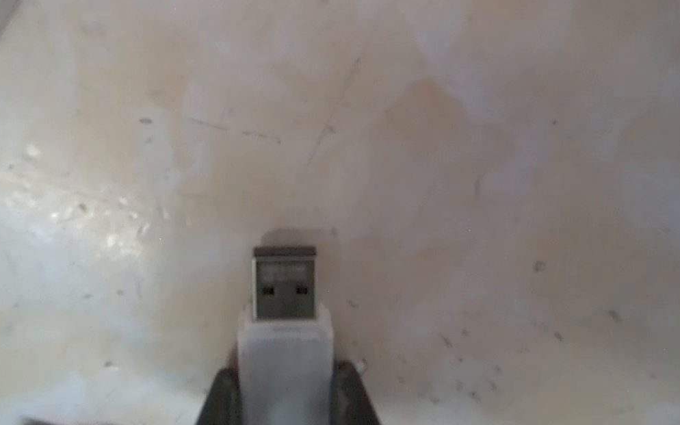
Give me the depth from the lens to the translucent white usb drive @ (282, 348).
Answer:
~92 millimetres
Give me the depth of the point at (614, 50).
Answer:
~83 millimetres
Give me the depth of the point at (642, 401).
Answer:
~117 millimetres
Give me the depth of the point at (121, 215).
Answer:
~84 millimetres
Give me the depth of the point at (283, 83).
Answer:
~78 millimetres
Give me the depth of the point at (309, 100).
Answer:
~79 millimetres
